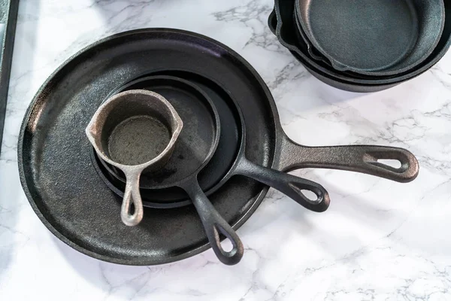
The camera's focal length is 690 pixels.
The cast iron skillet seen at (96, 203) length?

404 millimeters

How wide should I open the fingers to get around the cast iron pan rim seen at (137, 260)?

265 millimeters

how wide would u say the cast iron skillet seen at (96, 203) is

242 millimeters

